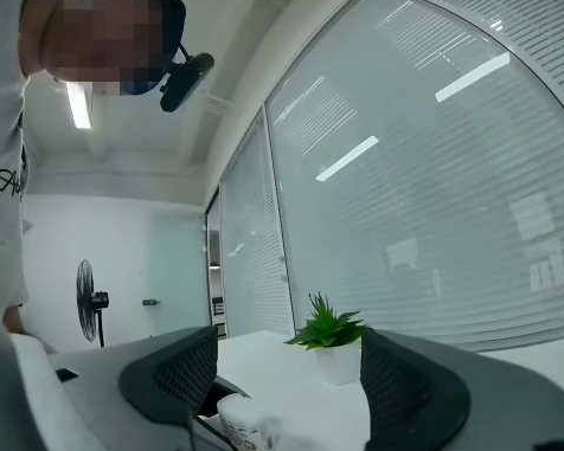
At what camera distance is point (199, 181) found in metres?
2.839

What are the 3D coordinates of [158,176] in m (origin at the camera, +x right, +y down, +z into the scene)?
(-1.922, -0.788, 2.482)

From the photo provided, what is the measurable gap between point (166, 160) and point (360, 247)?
3251 mm

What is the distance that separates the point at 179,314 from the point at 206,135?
2619mm

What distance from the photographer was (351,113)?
598 millimetres

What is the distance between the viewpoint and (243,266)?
1.270 meters

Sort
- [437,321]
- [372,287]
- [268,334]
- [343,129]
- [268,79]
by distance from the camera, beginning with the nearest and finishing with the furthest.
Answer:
[437,321] < [372,287] < [343,129] < [268,334] < [268,79]

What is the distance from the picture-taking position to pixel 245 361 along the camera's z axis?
494 mm

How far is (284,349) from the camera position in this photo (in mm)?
571

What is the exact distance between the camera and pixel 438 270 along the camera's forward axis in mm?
338

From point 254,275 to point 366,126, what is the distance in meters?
0.992

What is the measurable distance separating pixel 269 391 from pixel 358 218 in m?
0.540

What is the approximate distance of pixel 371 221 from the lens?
1.681 feet

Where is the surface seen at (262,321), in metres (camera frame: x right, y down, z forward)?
(-0.119, 0.568, 0.975)

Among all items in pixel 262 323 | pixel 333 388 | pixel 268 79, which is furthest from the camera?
pixel 268 79

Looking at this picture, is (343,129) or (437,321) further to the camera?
(343,129)

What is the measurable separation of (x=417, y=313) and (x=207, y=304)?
240.9cm

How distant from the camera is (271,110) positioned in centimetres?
115.9

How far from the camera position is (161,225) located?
2.244 meters

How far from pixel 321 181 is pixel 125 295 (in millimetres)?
2491

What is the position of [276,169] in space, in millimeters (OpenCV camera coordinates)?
(-31, -318, 1010)

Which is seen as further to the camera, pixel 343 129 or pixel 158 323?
pixel 158 323

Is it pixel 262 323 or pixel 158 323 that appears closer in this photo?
pixel 262 323
